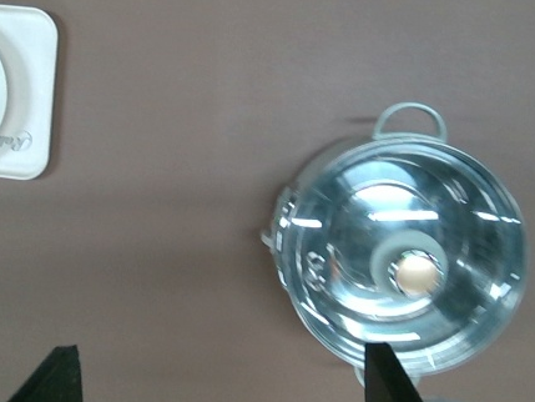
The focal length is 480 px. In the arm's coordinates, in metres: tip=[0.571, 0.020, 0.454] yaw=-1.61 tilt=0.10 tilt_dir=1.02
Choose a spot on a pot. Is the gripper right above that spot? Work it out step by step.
Pot: pixel (402, 249)
Spot straight below the gripper: (273, 199)
Error right in the image ≈ 0.124 m
Error up in the image ≈ -0.027 m
Image right, in the arm's axes = (cos(yaw), sin(yaw)) = (cos(-1.61), sin(-1.61)) = (-0.039, -0.999)
Image up, in the arm's axes = (-sin(yaw), cos(yaw)) = (0.999, -0.039)
Move = error right · image right + error up · image up = 0.124 · (-0.039, -0.999) + (-0.027) · (0.999, -0.039) = (-0.032, -0.123) m
Goal = tip + move = (0.571, 0.020) + (-0.032, -0.123) = (0.539, -0.103) m
Distance to move = √((-0.032)² + (-0.123)²) = 0.127 m
Lined up (within 0.02 m)? 0.127 ≥ 0.02, so no
